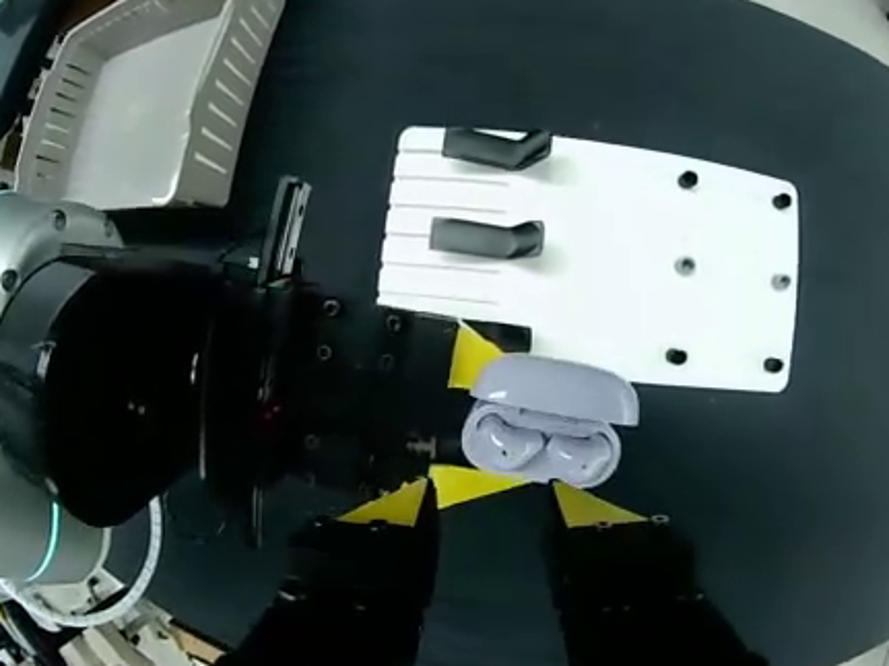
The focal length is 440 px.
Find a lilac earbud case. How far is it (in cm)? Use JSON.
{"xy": [545, 417], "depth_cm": 12.8}
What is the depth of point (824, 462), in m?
0.272
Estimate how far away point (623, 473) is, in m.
0.284
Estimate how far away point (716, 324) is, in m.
0.270
